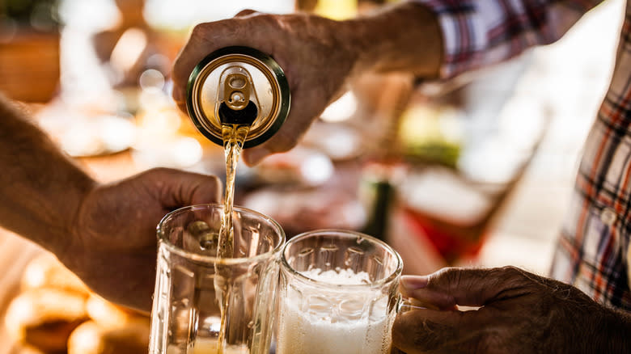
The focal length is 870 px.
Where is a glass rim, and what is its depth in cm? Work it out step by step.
Position in the image: (214, 258)
Edge pixels: (156, 232), (284, 238)
Apparent size = √((284 − 156)² + (238 − 232)²) = 128 px
Real size ≈ 8.2 cm
Depth = focal length × real size ÷ apparent size = 870 × 8.2 ÷ 128 = 55.7 cm
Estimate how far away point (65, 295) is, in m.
0.812
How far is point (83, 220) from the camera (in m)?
0.771
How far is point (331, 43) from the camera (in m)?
0.749
